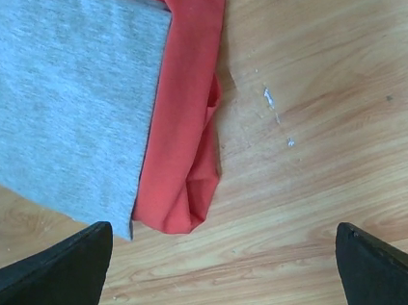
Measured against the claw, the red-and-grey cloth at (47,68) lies left.
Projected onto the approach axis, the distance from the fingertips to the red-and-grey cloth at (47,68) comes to 0.130 m.
